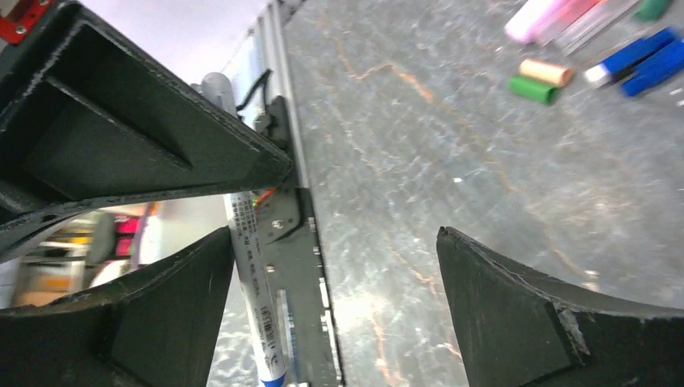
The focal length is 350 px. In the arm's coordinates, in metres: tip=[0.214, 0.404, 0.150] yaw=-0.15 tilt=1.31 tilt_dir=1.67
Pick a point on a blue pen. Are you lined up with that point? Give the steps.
Blue pen: at (614, 68)
Spot straight below the gripper: (476, 264)
Error right in the picture ~ 0.103 m
Error up in the picture ~ 0.103 m
Picture right, in the arm's axes = (cos(yaw), sin(yaw)) = (cos(-0.15), sin(-0.15)) = (0.989, -0.149)
Picture up, in the arm's axes = (-sin(yaw), cos(yaw)) = (0.149, 0.989)
Move = error right * picture right + error up * picture up = 0.103 * (0.989, -0.149) + 0.103 * (0.149, 0.989) = (0.117, 0.087) m
Target = tip + move = (0.214, 0.404) + (0.117, 0.087) = (0.331, 0.491) m
Length of the move = sqrt(0.117**2 + 0.087**2) = 0.146 m
Lined up (within 0.02 m)? 0.146 >= 0.02, so no
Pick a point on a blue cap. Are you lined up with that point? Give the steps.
Blue cap: at (663, 64)
Spot straight below the gripper: (476, 264)
Error right in the picture ~ 0.122 m
Error up in the picture ~ 0.094 m
Picture right, in the arm's axes = (cos(yaw), sin(yaw)) = (cos(-0.15), sin(-0.15)) = (0.989, -0.149)
Picture up, in the arm's axes = (-sin(yaw), cos(yaw)) = (0.149, 0.989)
Move = error right * picture right + error up * picture up = 0.122 * (0.989, -0.149) + 0.094 * (0.149, 0.989) = (0.135, 0.075) m
Target = tip + move = (0.214, 0.404) + (0.135, 0.075) = (0.349, 0.479) m
Length of the move = sqrt(0.135**2 + 0.075**2) = 0.154 m
Lined up (within 0.02 m)? 0.154 >= 0.02, so no
